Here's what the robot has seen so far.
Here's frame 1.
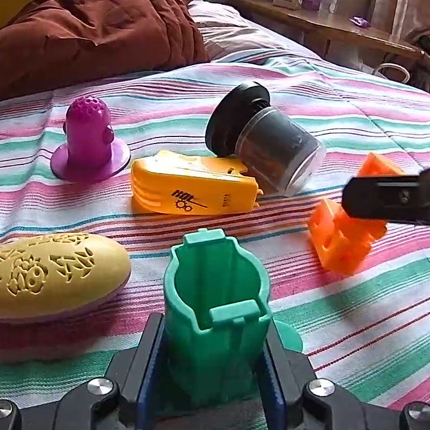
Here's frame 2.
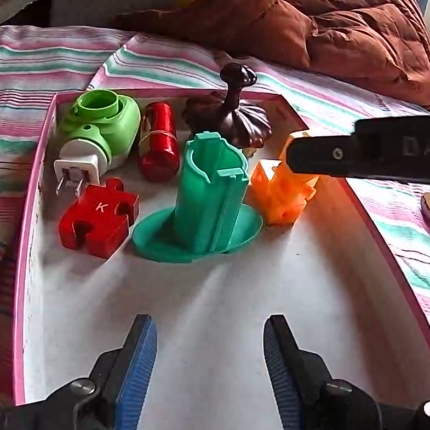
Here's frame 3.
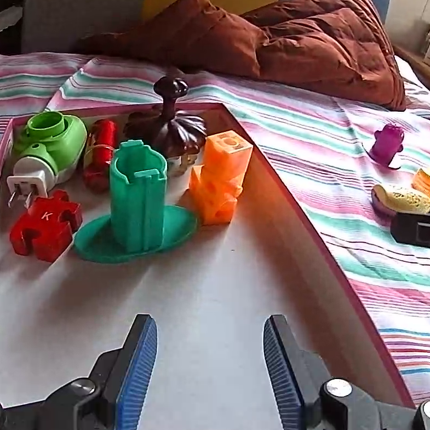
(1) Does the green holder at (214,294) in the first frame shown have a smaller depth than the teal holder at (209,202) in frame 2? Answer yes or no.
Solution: yes
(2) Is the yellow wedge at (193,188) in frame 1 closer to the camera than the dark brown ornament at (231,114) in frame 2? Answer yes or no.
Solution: yes
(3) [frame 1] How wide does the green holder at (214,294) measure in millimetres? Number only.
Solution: 29
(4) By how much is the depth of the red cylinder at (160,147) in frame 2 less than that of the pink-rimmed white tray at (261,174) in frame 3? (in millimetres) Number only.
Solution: 36
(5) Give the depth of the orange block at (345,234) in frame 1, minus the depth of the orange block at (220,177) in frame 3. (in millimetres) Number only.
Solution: -40
